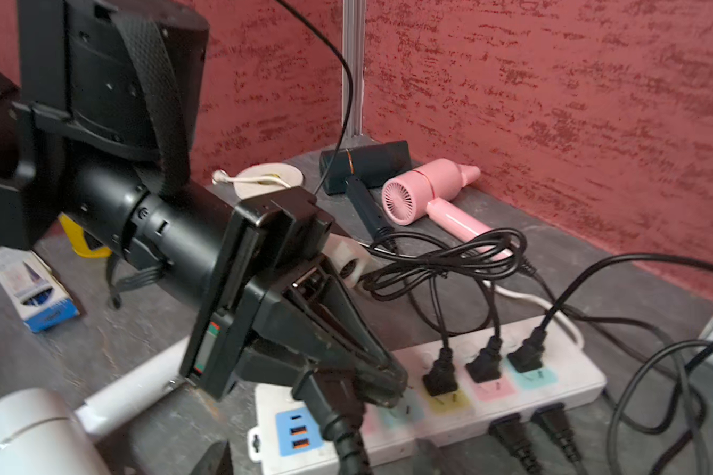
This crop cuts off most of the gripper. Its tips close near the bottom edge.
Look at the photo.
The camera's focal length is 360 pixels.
- side offset from the fingertips to the long white power strip near (587, 378): 23.0 centimeters to the right
- fingertips to the black plug near (326, 398): 4.8 centimeters
- approach-axis distance from the gripper tips to the long white power strip near (587, 378): 17.7 centimeters
